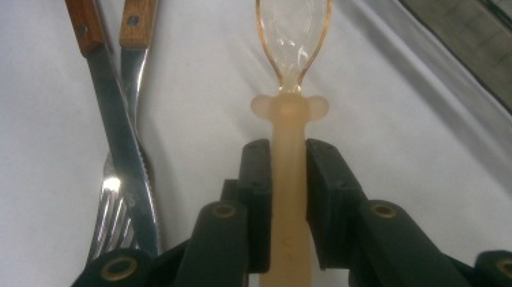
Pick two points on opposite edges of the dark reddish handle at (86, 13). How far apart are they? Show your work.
True size ~ 1.2 cm
Endpoints: (71, 19), (96, 11)
Size in pixels = sqrt((96 - 71)**2 + (19 - 11)**2) = 26 px
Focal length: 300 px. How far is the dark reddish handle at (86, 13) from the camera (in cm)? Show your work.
Distance = focal length * true size / size in pixels = 300 * 1.2 / 26 = 13.8 cm
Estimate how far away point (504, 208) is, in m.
0.121
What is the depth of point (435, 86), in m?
0.131
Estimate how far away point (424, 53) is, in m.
0.133
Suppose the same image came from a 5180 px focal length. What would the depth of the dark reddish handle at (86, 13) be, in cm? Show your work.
Distance = focal length * true size / size in pixels = 5180 * 1.2 / 26 = 239.1 cm
